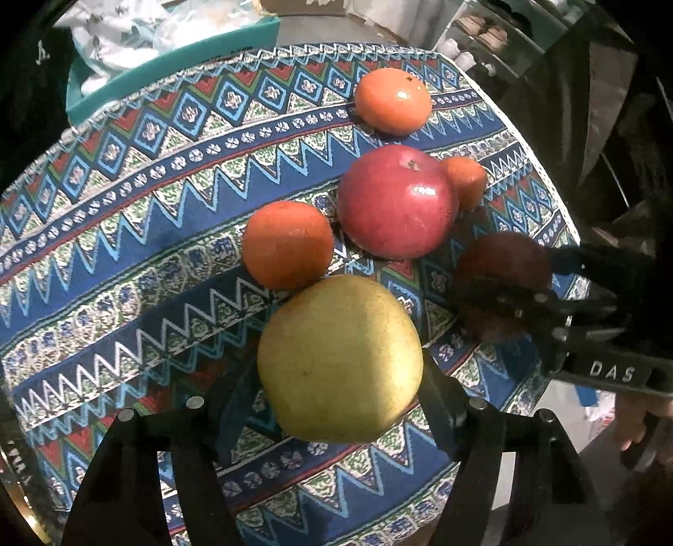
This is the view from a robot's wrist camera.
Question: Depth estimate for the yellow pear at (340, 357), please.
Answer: The camera is 7.7cm from the yellow pear at (340, 357).

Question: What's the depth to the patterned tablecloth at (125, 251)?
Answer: I'd say 12.3cm.

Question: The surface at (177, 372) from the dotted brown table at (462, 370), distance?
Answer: I don't see any dotted brown table in this image.

